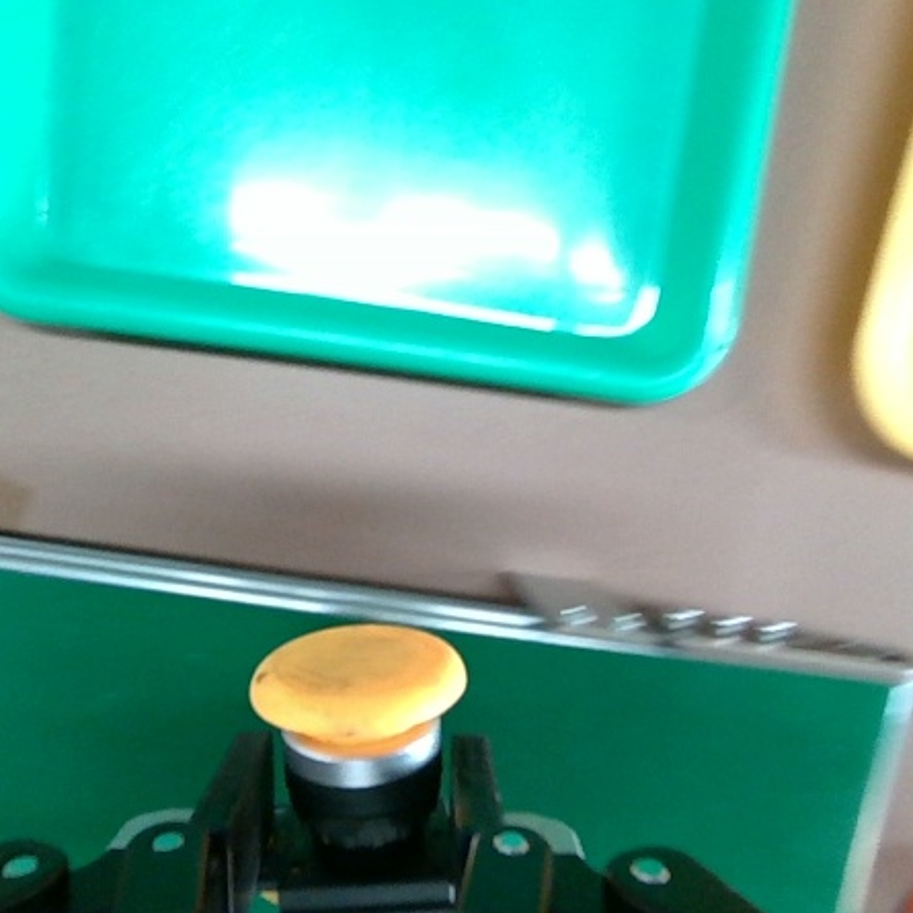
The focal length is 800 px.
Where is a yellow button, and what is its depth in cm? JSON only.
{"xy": [360, 690], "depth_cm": 13.8}
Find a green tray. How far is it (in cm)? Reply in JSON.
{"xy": [483, 191], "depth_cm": 27.1}
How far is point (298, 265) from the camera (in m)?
0.272
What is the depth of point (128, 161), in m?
0.266
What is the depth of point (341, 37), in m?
0.262
